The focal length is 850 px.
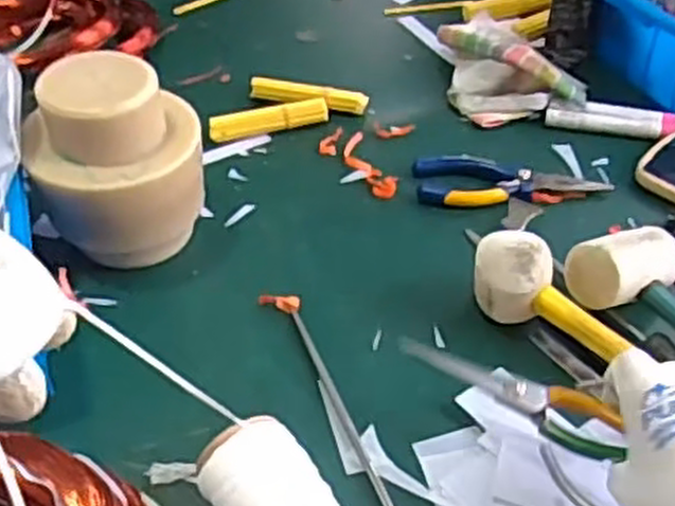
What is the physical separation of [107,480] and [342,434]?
0.754 ft

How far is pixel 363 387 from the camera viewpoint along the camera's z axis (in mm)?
536

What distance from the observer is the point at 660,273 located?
0.554 m

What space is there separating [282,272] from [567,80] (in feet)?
1.030

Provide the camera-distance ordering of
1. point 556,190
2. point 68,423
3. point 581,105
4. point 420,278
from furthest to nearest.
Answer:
1. point 581,105
2. point 556,190
3. point 420,278
4. point 68,423

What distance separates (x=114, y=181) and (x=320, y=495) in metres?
0.243

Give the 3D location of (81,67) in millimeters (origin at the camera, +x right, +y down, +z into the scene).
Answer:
(-157, -114, 562)

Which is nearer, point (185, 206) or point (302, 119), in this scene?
point (185, 206)

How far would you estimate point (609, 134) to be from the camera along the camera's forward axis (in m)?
0.725

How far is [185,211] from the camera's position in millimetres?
610

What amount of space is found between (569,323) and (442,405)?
0.098 metres

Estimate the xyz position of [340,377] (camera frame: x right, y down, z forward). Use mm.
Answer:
(2, 80, 542)

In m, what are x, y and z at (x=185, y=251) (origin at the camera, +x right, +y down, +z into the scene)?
(-0.108, 0.000, 0.633)

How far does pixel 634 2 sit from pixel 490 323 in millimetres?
346

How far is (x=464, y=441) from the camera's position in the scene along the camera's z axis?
500 millimetres

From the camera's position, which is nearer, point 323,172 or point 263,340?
point 263,340

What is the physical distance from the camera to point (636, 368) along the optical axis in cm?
42.1

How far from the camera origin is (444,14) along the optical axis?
88.0 centimetres

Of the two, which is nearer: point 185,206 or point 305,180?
point 185,206

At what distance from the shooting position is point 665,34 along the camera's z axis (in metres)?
0.719

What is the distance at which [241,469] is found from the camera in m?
0.440

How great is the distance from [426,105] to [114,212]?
31.2 cm

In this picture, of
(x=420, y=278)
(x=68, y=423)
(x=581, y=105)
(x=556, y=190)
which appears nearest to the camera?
(x=68, y=423)
